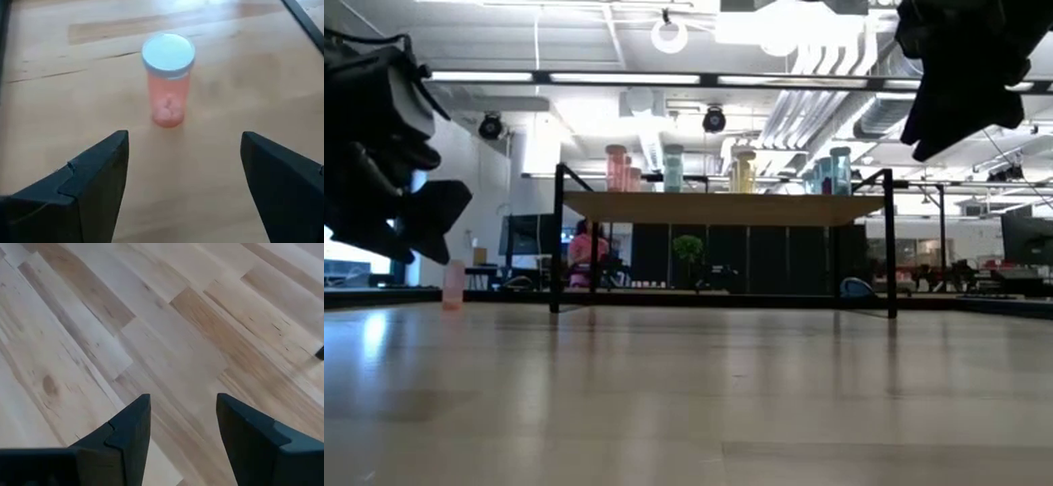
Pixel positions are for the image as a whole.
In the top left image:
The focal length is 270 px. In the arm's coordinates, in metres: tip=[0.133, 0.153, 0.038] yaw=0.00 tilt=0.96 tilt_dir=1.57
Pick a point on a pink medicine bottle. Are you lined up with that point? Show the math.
Pink medicine bottle: at (168, 80)
Spot straight below the gripper: (184, 184)
Offset right in the picture: about -0.009 m
Offset up in the picture: about 0.034 m
Picture right, in the arm's axes = (cos(yaw), sin(yaw)) = (cos(0.00), sin(0.00)) = (1.000, 0.000)
Picture up, in the arm's axes = (-sin(yaw), cos(yaw)) = (0.000, 1.000)
Move = offset right * picture right + offset up * picture up = -0.009 * (1.000, 0.000) + 0.034 * (0.000, 1.000) = (-0.009, 0.034) m
New position = tip + move = (0.133, 0.153) + (-0.009, 0.034) = (0.124, 0.187) m
Length of the move = sqrt((-0.009)^2 + 0.034^2) = 0.035 m
Lined up (within 0.02 m)? 0.035 >= 0.02, so no
